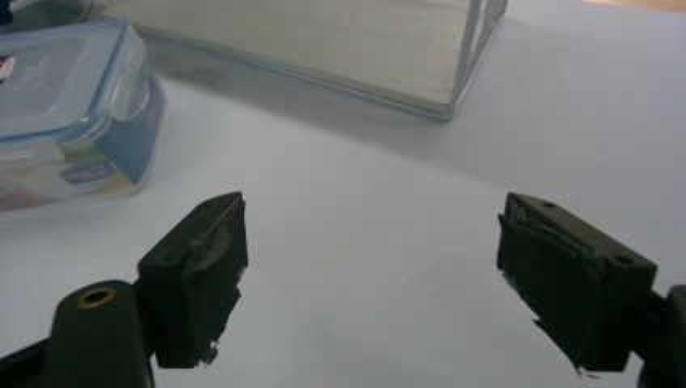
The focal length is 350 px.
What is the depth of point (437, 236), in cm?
21.1
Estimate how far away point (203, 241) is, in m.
0.073
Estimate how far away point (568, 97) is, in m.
0.265
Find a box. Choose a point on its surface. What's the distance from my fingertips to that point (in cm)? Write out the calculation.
Where the fingertips would meet: at (370, 214), depth ≈ 11.2 cm
Box: at (81, 94), depth ≈ 20.8 cm
Forward = object depth − fingertip depth = 20.8 − 11.2 = 9.6 cm
Right of the fingertips ≈ -16.5 cm
Down from the fingertips ≈ -6.6 cm
Straight-line distance = √(forward² + right² + down²) = √(9.6² + (-16.5)² + (-6.6)²) = 20.2 cm
